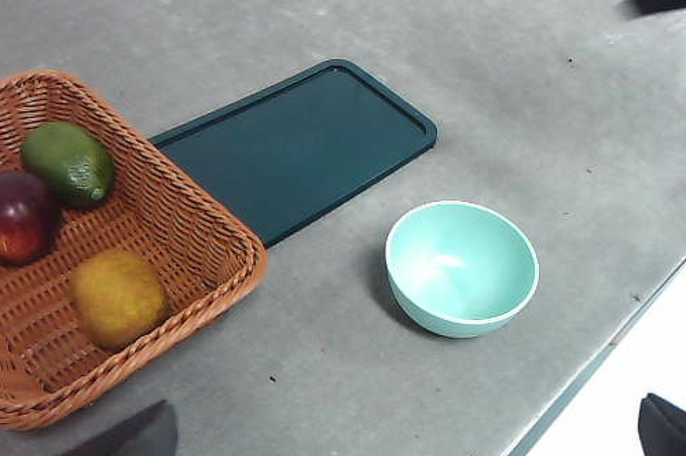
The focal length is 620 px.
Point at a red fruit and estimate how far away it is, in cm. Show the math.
Location: (13, 216)
Edges: (2, 262), (23, 170)
Span in pixels = √((23 − 2)² + (262 − 170)²) = 94 px
Physical span ≈ 6.8 cm
Depth = focal length × physical span / span in pixels = 620 × 6.8 / 94 = 44.9 cm
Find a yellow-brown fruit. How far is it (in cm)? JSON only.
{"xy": [118, 297], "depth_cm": 41.2}
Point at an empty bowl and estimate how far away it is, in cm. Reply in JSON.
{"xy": [462, 268], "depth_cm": 53.1}
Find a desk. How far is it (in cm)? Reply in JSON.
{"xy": [373, 388], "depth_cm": 45.9}
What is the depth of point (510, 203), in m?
0.603
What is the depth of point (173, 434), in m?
0.123
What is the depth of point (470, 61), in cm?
74.3
